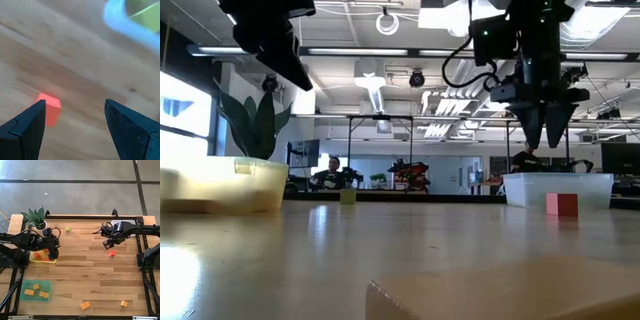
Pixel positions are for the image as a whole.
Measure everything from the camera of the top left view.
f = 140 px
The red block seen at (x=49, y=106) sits 8 cm from the gripper's fingertips.
